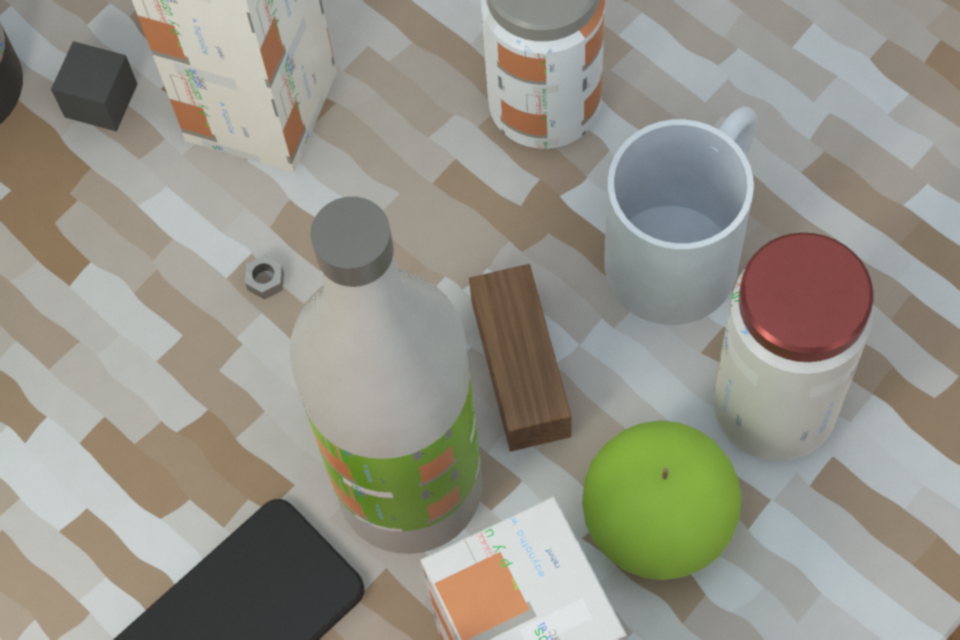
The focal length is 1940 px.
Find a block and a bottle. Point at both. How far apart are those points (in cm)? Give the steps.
Block: at (520, 357), depth ≈ 99.4 cm
Bottle: at (386, 387), depth ≈ 80.0 cm
Difference across the image ≈ 6.0 cm
Depth difference = 99.4 − 80.0 = 19.4 cm
Distance = √(difference across the image² + depth difference²) = √(6.0² + 19.4²) = 20.3 cm
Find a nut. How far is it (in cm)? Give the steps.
Pixel: (259, 268)
Edge pixels: (246, 286), (282, 268)
Apparent size = √((282 − 246)² + (286 − 268)²) = 40 px
Real size ≈ 2.2 cm
Depth = focal length × real size / apparent size = 1940 × 2.2 / 40 = 106.7 cm
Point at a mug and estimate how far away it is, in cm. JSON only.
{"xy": [679, 205], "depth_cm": 105.4}
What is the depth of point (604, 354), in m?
1.027
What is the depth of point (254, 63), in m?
0.970
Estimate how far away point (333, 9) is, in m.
1.118
